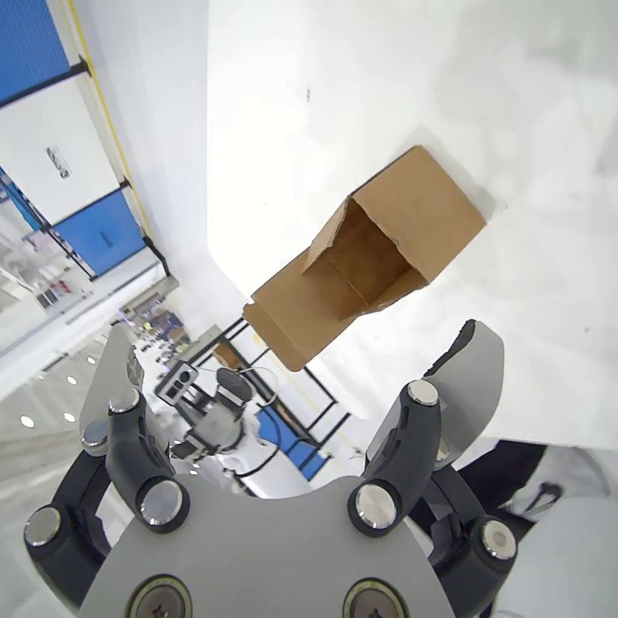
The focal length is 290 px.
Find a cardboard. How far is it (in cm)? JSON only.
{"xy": [396, 231], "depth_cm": 19.6}
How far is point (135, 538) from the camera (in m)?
0.053
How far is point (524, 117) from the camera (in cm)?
15.4
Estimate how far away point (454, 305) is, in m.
0.283
